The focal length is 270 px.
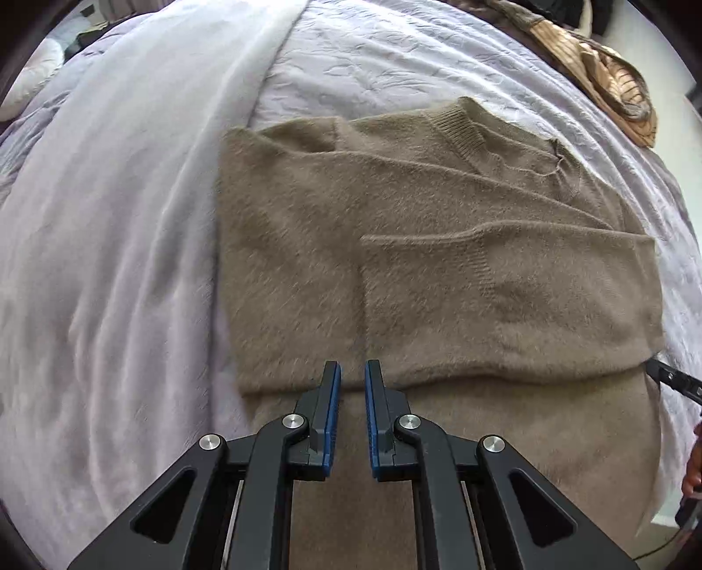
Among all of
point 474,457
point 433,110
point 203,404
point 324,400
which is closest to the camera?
point 474,457

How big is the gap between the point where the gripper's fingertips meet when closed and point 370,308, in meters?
0.03

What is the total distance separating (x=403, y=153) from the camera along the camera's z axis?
0.16m

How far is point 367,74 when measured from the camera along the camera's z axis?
0.599 feet

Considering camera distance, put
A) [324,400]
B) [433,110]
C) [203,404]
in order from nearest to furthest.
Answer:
[324,400] → [203,404] → [433,110]

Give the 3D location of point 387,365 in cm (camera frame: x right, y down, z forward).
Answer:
(1.7, 3.0, 12.5)

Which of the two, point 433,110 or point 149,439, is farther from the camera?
point 433,110

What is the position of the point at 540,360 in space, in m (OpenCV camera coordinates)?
(0.109, 0.034, 0.127)

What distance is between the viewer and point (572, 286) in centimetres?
14.2

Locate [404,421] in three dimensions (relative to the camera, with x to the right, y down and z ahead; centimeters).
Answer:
(1.7, 3.7, 7.8)

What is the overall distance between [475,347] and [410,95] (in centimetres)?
20.7

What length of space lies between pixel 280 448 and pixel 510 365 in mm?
122

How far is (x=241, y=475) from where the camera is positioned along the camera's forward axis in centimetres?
6.4

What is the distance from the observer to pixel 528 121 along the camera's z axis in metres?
0.19

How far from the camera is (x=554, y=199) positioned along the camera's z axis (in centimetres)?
16.7

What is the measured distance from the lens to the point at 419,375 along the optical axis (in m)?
0.12

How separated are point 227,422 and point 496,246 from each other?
18.3 centimetres

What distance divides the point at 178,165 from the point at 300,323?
0.459 feet

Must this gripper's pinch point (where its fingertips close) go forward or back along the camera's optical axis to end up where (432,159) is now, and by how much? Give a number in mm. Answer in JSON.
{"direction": "forward", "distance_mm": 28}

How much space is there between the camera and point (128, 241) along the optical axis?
0.13m

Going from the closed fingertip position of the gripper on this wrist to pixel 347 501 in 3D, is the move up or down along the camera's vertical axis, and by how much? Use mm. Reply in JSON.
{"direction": "down", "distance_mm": 64}

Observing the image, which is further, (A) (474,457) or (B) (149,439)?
(B) (149,439)

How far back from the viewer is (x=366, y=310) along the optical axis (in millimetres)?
132

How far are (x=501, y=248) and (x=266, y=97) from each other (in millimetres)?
212

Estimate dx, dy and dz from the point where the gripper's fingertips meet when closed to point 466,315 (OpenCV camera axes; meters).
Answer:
(0.061, -0.028, 0.004)

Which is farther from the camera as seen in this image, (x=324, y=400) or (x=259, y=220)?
(x=259, y=220)

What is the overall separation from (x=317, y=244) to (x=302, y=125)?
0.10 m
